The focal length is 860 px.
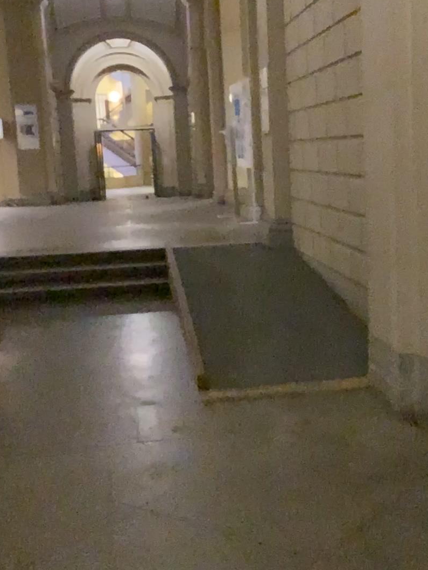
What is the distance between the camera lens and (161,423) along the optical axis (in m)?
4.40

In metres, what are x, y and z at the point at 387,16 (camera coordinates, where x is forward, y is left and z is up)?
(4.07, -0.83, 1.29)

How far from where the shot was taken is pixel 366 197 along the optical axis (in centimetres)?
443

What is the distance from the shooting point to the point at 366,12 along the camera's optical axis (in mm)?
4136

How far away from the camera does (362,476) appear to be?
11.8 ft

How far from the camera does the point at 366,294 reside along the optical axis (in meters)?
4.63

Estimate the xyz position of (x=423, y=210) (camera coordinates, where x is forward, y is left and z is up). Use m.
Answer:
(4.21, -1.04, 0.37)

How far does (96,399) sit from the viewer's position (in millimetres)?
4852

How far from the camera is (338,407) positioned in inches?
178

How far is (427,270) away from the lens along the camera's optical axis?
425 centimetres

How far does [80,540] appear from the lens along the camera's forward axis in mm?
3145

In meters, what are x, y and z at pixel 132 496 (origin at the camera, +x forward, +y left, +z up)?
(3.52, 0.33, -0.85)
